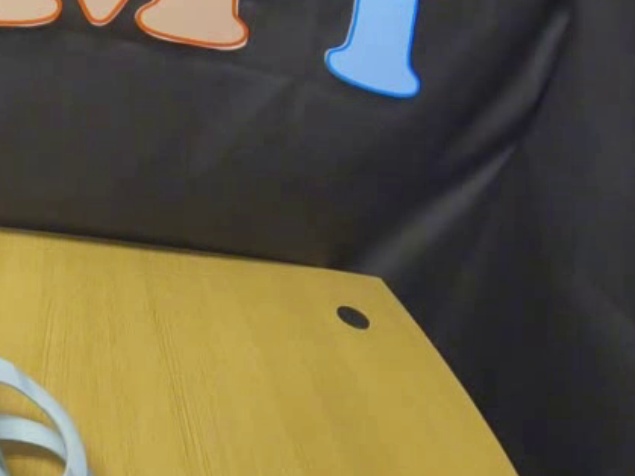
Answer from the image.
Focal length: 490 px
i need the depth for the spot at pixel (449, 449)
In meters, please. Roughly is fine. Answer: 0.54 meters.
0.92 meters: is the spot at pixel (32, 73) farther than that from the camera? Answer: No.
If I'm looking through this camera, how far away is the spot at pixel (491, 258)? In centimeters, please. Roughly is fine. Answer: 95 centimeters.
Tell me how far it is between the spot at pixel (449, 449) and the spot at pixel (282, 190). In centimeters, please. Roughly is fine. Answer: 46 centimeters.
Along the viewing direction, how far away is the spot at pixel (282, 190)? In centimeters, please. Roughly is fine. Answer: 71 centimeters.
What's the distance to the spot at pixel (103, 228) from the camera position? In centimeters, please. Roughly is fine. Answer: 62 centimeters.
